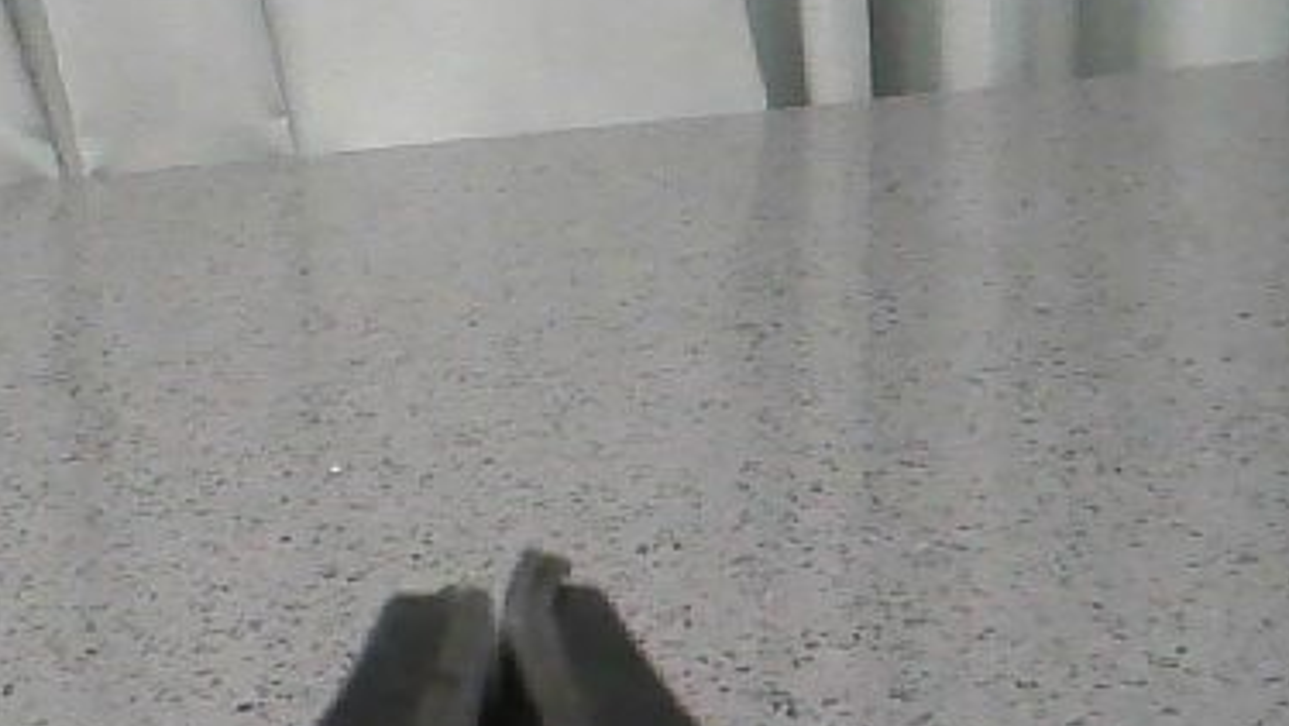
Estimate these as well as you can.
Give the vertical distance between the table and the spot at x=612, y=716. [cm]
Its height is 11.0 cm.
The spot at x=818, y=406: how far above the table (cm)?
Its height is 0.0 cm.
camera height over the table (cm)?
It's 16.5 cm up.
